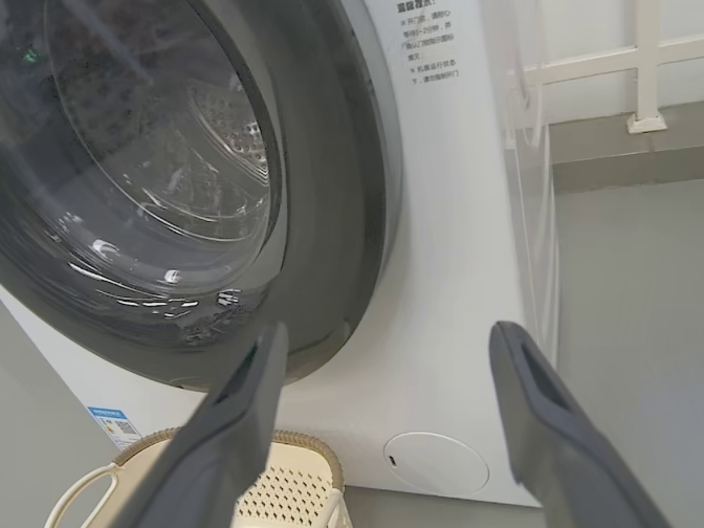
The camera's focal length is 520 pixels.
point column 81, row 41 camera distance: 412 mm.
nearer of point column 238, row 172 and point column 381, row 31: Point column 381, row 31.
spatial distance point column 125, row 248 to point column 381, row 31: 343 mm.
